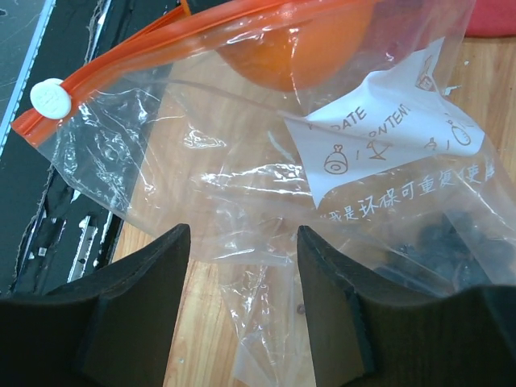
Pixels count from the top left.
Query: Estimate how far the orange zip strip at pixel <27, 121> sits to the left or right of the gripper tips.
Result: 9.4 cm left
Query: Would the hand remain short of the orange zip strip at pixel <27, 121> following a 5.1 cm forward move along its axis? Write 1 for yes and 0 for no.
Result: 0
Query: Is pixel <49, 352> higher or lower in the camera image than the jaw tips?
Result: lower
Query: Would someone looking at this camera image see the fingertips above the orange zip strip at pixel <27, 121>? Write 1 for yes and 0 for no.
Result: 0
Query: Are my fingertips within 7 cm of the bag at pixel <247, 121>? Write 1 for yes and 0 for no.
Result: 0
